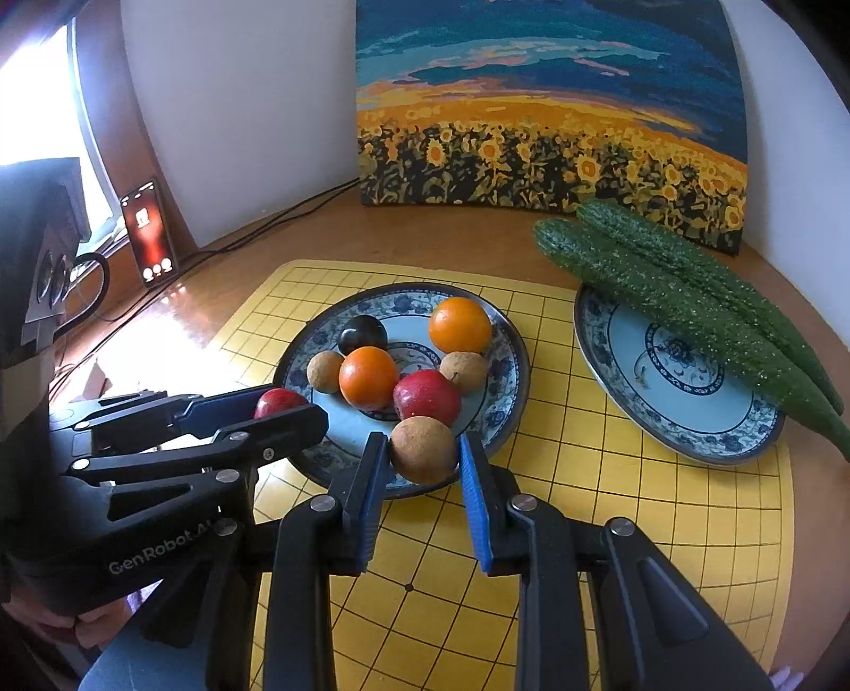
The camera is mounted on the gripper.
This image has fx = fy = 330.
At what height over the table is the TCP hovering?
around 1.4 inches

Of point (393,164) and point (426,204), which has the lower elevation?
point (426,204)

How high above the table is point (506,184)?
around 1.2 inches

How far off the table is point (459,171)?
around 1.7 inches

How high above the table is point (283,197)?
around 0.8 inches

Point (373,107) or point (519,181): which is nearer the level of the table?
point (519,181)

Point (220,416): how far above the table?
around 2.1 inches

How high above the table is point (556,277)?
around 0.0 inches

